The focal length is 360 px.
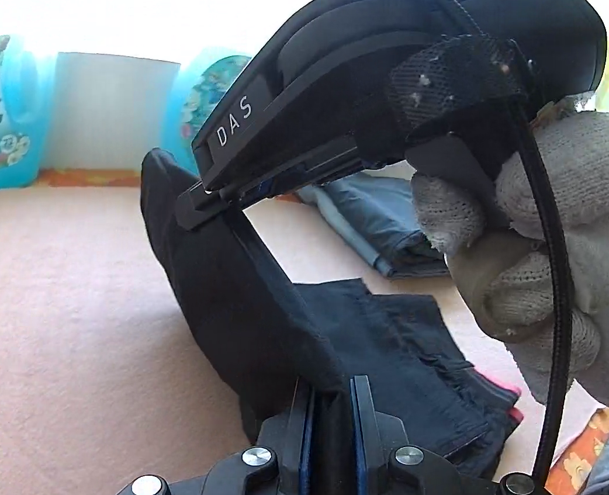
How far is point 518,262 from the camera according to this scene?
85 millimetres

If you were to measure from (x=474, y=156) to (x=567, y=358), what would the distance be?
0.056 metres

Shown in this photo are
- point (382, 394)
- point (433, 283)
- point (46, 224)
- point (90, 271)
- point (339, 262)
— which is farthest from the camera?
point (433, 283)

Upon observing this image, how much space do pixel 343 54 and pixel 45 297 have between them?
1.014 feet

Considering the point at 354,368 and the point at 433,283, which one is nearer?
the point at 354,368

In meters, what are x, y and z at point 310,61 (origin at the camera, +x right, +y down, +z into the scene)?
(0.000, -0.040, 0.070)

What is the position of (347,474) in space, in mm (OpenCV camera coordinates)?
(12, 68, 92)

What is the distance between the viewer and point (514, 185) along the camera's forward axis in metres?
0.075

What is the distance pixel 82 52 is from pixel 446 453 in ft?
2.117

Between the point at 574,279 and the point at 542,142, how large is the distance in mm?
36

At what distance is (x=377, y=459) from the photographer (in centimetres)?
7.1

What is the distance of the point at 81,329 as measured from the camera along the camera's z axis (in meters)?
0.242

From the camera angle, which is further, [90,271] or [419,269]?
[419,269]

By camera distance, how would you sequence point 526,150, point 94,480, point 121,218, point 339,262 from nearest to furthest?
point 526,150 < point 94,480 < point 121,218 < point 339,262

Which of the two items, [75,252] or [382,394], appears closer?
[382,394]

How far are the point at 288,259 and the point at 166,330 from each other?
0.199 meters

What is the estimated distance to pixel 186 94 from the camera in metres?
0.458

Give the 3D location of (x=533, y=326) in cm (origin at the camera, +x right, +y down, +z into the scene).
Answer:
(6.4, 2.1, 8.4)

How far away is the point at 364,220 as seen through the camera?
0.489 meters

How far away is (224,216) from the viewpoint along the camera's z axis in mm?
159

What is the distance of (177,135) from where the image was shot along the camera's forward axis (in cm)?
48.6

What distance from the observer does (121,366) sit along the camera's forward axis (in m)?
0.229

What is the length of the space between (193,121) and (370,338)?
1.246 ft
